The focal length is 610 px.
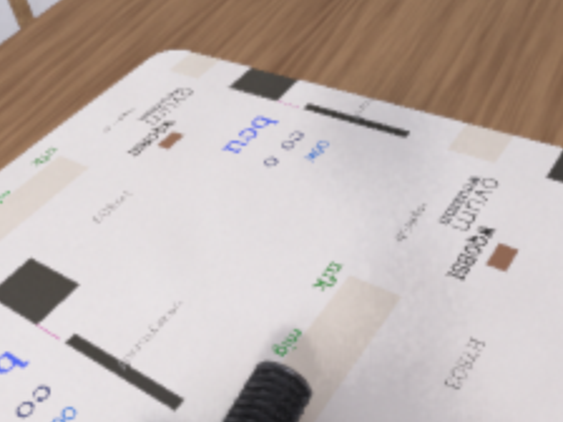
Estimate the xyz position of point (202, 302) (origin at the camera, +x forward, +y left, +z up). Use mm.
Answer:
(226, 30, -35)

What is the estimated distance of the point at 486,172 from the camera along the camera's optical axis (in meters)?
0.265

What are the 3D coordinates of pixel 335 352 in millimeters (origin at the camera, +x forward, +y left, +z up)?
(204, -18, -49)

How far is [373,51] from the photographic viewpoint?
1.137 feet

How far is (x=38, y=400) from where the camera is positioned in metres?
0.199

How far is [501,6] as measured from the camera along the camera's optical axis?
0.367m

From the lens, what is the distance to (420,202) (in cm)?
25.5

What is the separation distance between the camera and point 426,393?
189 millimetres

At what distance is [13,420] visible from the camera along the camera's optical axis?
0.637 ft

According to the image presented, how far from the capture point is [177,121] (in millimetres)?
316

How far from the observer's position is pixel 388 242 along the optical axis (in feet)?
0.788
